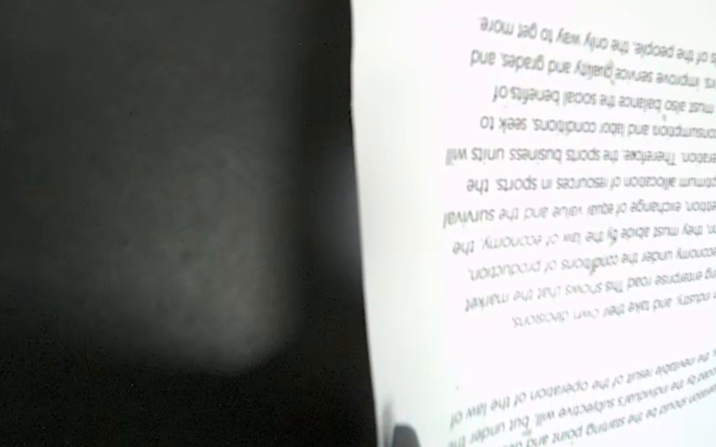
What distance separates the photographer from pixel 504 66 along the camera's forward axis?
3.74 inches

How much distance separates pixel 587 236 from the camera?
4.80 inches

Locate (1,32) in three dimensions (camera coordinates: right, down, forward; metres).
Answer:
(-0.035, -0.018, 0.055)

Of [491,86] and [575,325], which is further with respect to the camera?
[575,325]

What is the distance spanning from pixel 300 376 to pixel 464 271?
34 millimetres

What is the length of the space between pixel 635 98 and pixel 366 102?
0.227ft

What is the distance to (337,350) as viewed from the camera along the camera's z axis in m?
0.091

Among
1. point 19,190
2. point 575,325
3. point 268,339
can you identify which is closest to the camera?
point 19,190

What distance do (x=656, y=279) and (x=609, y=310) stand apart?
19 millimetres

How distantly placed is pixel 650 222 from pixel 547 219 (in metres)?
0.038

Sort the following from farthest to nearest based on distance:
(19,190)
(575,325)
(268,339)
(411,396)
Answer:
(575,325) → (411,396) → (268,339) → (19,190)

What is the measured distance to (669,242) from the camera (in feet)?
0.464

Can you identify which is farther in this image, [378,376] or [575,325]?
[575,325]

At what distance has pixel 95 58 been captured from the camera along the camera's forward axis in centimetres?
6.0

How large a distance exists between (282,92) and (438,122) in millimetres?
28

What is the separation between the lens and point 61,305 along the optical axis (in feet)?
0.213

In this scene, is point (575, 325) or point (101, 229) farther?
point (575, 325)

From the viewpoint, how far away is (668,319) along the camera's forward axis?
0.501ft

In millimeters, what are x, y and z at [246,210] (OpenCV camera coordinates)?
(-15, -2, 76)

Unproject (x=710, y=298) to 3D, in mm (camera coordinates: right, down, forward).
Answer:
(103, 20, 164)

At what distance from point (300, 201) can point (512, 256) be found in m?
0.049

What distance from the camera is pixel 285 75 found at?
7.4 centimetres

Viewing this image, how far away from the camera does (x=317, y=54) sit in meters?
0.076
